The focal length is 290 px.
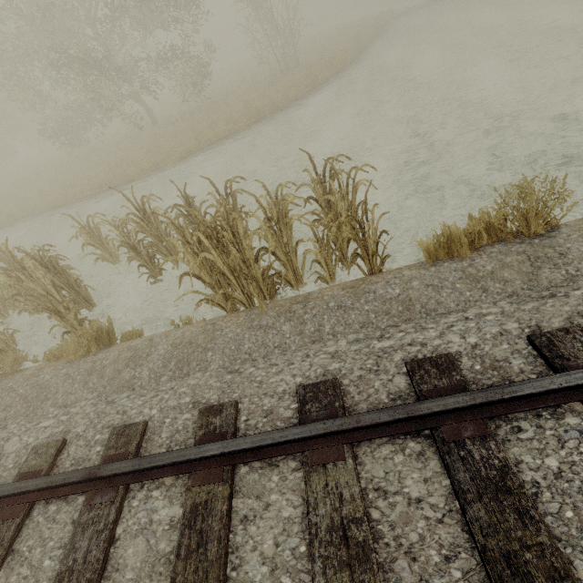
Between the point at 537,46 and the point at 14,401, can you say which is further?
the point at 537,46

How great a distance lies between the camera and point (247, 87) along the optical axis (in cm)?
2098

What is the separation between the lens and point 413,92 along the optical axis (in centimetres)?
1084

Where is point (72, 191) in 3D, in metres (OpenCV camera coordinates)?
(-10.87, -4.95, 14.46)

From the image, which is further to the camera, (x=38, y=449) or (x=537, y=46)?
(x=537, y=46)

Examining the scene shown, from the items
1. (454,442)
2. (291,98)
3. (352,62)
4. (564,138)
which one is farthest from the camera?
(352,62)

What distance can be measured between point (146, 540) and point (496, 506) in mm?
2462

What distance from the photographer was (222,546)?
200cm

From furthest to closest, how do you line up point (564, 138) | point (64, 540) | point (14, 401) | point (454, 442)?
point (564, 138) → point (14, 401) → point (64, 540) → point (454, 442)

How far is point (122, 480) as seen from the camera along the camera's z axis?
2.54m

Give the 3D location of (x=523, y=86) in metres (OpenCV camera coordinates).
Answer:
(6.64, -5.88, 8.34)

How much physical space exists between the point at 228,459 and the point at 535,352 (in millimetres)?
2618

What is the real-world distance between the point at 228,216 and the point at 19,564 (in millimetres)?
3845

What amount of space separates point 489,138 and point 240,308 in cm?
695

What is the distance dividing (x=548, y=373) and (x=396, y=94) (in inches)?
490

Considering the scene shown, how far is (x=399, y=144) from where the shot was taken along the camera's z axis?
8070 mm

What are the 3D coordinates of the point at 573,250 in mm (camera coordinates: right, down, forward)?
(2951, -424, 3051)

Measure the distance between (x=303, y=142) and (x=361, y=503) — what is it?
11.0 meters

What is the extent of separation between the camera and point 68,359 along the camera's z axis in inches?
176

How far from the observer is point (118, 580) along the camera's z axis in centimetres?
209

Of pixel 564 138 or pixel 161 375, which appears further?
pixel 564 138

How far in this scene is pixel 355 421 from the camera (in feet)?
7.04

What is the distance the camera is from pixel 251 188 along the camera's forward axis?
9.09 meters
